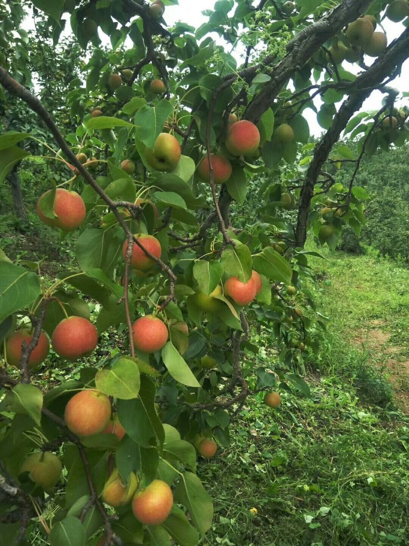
The estimated width of the red blushed pear at [64, 210] is 0.076 m.
Relative to the camera, the red blushed pear at [64, 210] sits at a depth of 0.773 m.
Tip to tip, the green leaf at [141, 416] measures about 0.093 m.
